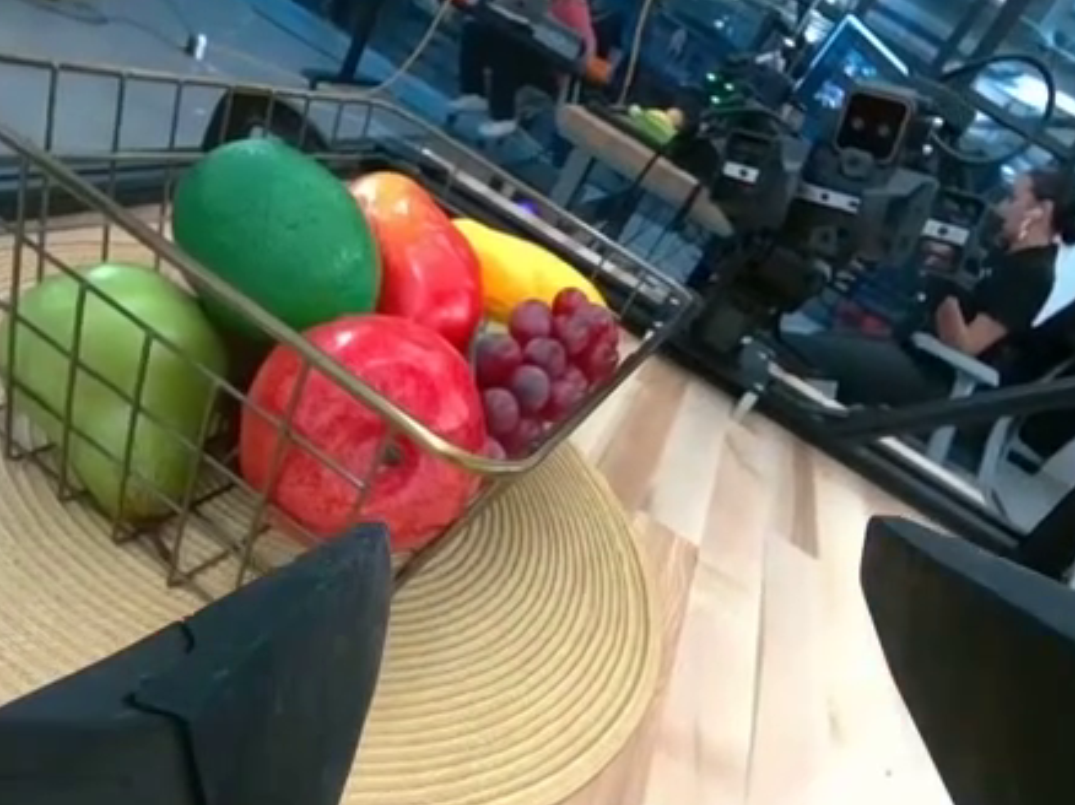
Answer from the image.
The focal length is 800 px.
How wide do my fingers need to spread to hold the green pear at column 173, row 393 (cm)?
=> about 6.6 cm
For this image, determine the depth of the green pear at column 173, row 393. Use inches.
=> about 10.4 in
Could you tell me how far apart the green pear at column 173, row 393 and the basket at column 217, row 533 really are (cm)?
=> about 6.3 cm
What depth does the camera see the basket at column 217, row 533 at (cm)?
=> about 30.1 cm
